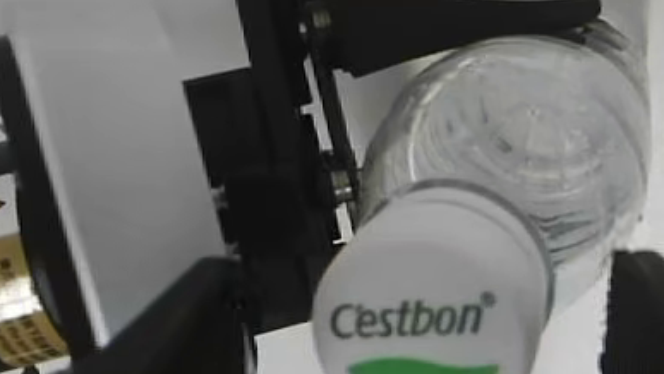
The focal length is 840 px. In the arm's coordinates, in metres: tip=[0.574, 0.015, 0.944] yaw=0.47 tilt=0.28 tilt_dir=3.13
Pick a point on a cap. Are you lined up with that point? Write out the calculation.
Cap: at (431, 337)
Where the gripper would land: (426, 316)
Error right in the image ~ 0.003 m
Error up in the image ~ 0.001 m
Image right, in the arm's axes = (cos(yaw), sin(yaw)) = (cos(0.47), sin(0.47)) = (0.892, 0.453)
Image up, in the arm's axes = (-sin(yaw), cos(yaw)) = (-0.453, 0.892)
Move = error right * image right + error up * image up = 0.003 * (0.892, 0.453) + 0.001 * (-0.453, 0.892) = (0.002, 0.002) m
New position = tip + move = (0.574, 0.015) + (0.002, 0.002) = (0.576, 0.017) m
Distance to move = sqrt(0.002**2 + 0.002**2) = 0.003 m
Lined up (within 0.02 m)? 0.003 < 0.02, so yes
